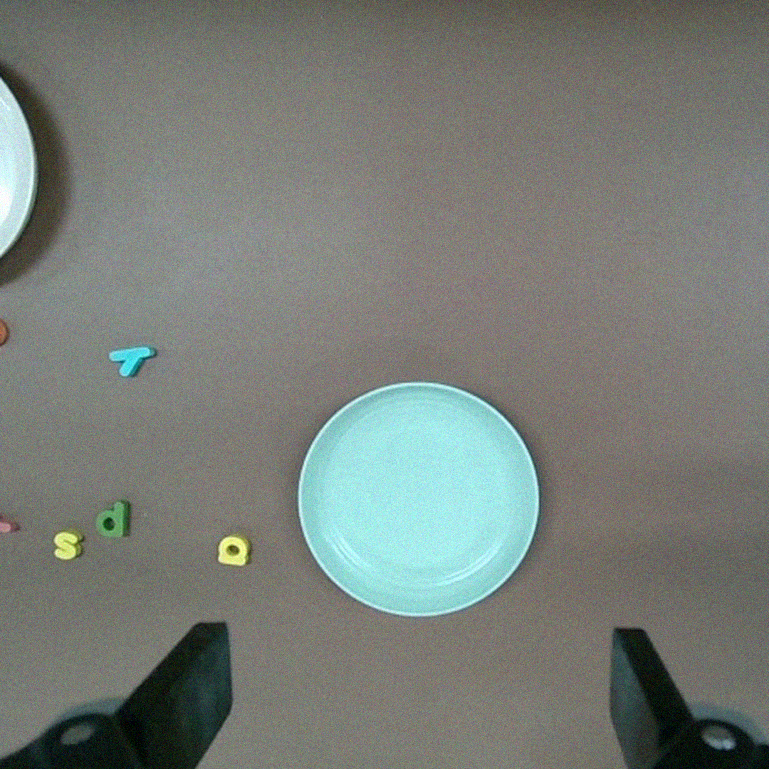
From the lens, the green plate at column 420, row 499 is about 55.8 centimetres away.
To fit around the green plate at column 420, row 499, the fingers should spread 20.0 centimetres.
